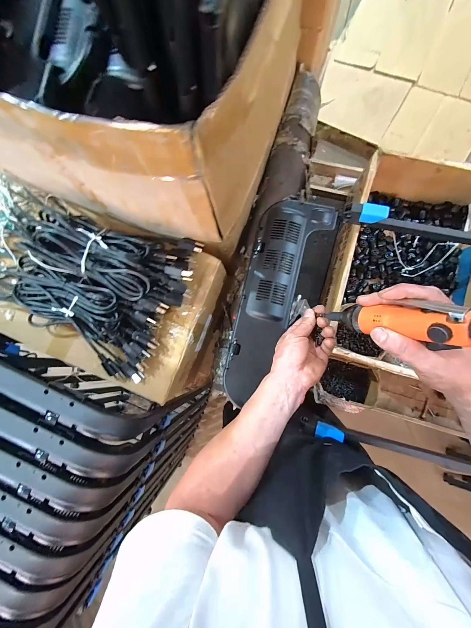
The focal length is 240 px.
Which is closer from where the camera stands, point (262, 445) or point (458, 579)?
point (458, 579)

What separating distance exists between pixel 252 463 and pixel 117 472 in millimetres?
285

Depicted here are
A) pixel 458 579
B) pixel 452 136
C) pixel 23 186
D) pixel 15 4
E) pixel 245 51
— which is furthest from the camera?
pixel 452 136

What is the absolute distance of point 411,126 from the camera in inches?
53.61

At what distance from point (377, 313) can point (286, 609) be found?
0.290 m

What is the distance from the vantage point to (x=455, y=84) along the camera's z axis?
1.339 meters

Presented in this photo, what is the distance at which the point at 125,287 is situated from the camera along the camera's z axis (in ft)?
1.544

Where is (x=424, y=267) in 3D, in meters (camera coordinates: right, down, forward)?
(0.536, -0.133, 0.684)

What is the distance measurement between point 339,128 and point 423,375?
1.664 m

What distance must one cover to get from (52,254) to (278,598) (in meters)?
0.570

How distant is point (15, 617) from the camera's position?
0.405m

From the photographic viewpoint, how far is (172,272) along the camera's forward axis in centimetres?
47.2

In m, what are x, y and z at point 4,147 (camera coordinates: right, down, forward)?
(-0.393, -0.283, 0.412)

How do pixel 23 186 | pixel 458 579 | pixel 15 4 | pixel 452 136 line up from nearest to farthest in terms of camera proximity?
1. pixel 458 579
2. pixel 15 4
3. pixel 23 186
4. pixel 452 136

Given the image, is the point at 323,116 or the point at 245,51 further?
the point at 323,116

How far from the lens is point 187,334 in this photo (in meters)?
0.526

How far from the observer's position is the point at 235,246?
0.604m

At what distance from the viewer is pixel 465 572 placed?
20.9 centimetres

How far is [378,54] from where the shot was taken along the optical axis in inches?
54.37

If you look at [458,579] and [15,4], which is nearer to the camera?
[458,579]

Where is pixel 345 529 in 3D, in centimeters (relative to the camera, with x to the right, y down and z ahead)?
(11.8, 23.1, 26.0)

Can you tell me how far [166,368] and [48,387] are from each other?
20.1 cm

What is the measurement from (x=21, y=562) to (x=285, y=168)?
3.068 feet
